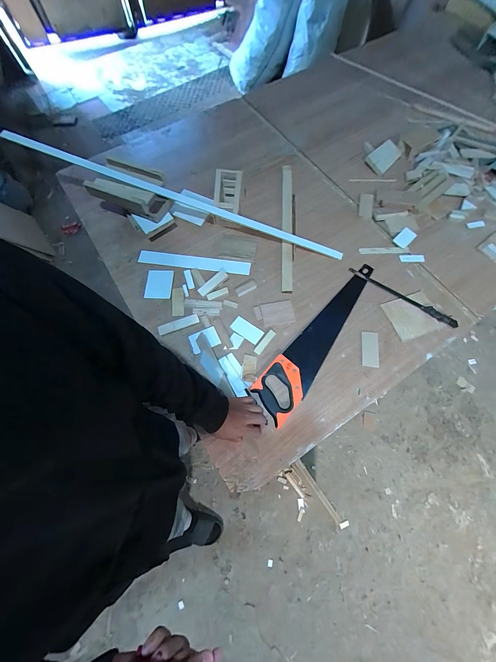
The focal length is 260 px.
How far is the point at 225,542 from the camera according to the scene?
1.181m

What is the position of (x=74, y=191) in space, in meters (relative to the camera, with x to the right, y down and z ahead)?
(-0.624, -0.502, 0.945)

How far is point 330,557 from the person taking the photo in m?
1.153

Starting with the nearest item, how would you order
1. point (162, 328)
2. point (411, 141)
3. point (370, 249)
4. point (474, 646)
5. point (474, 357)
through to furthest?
point (162, 328) → point (370, 249) → point (411, 141) → point (474, 646) → point (474, 357)

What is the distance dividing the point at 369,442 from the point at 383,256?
3.131 ft

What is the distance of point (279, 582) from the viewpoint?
1.137 m

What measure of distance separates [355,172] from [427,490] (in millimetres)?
1429

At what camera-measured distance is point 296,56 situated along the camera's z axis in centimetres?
200.3

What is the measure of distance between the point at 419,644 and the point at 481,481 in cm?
71.7

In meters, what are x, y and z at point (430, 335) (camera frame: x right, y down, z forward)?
(0.499, 0.011, 0.719)

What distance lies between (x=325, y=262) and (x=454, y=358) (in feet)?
3.956

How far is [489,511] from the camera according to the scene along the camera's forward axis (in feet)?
3.981

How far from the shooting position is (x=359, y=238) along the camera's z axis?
2.735ft

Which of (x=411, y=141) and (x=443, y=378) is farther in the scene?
(x=443, y=378)

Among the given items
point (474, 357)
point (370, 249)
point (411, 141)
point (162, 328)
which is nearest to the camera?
point (162, 328)

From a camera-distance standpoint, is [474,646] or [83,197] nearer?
[83,197]

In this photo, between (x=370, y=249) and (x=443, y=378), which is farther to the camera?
(x=443, y=378)

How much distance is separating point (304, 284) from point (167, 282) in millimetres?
409

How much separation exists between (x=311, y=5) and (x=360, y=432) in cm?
269.4

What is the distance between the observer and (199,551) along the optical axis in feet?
3.816

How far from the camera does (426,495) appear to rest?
1234 millimetres

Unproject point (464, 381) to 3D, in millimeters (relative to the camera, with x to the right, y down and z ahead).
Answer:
(1176, 273, 1428)

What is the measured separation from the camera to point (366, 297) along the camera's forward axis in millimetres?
747
